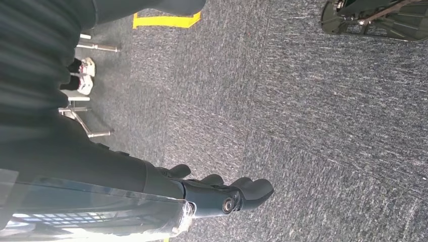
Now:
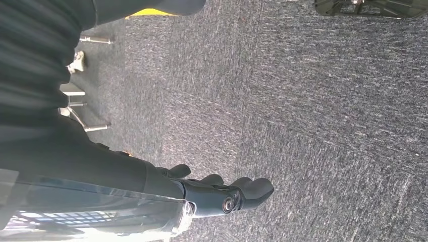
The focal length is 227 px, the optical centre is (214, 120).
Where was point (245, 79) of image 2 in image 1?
[249, 93]
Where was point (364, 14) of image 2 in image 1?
[370, 35]
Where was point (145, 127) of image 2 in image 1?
[148, 136]
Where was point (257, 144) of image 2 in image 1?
[260, 159]
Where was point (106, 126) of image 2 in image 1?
[109, 133]
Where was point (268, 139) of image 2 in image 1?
[271, 154]
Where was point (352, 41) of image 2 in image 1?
[358, 61]
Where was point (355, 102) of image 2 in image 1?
[360, 122]
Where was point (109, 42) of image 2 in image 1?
[116, 50]
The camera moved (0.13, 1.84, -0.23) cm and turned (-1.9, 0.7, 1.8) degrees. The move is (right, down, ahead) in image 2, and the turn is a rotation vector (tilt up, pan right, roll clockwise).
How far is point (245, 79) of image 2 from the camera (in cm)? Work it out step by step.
Match in image 1: (249, 93)
Lens distortion: small
Corrected for the turn = (249, 93) rotated by (1.9, -0.7, -1.8) degrees = (245, 84)
Disparity in y = 84 - 79 = 5 px, too small to triangulate
Estimated depth ≈ 74.2 cm
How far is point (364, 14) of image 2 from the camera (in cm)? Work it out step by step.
Match in image 1: (370, 35)
Lens distortion: small
Corrected for the turn = (370, 35) rotated by (1.9, -0.7, -1.8) degrees = (365, 22)
Disparity in y = 22 - 14 = 8 px, too small to triangulate
Estimated depth ≈ 48.7 cm
